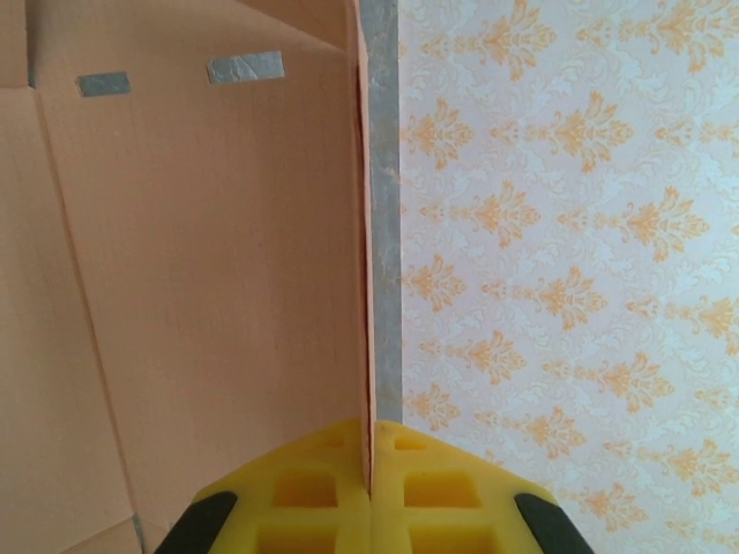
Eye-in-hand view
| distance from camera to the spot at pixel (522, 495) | 6.3 centimetres |
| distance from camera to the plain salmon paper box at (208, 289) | 11.7 centimetres |
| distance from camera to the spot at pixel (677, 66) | 32.2 centimetres |
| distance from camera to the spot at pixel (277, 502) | 6.6 centimetres |
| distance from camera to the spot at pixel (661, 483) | 41.6 centimetres |
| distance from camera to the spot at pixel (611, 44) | 33.4 centimetres |
